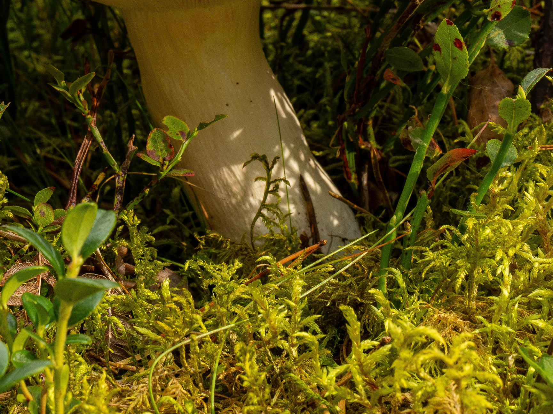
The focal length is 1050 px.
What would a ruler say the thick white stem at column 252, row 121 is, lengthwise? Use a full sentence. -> Measured end to end, the thick white stem at column 252, row 121 is approximately 5.7 cm.
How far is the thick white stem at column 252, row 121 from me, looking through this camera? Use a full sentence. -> The thick white stem at column 252, row 121 sits 20.6 cm from the camera.
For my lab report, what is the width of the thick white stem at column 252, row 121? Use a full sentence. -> A grasp on the thick white stem at column 252, row 121 requires a jaw opening of about 2.4 cm.
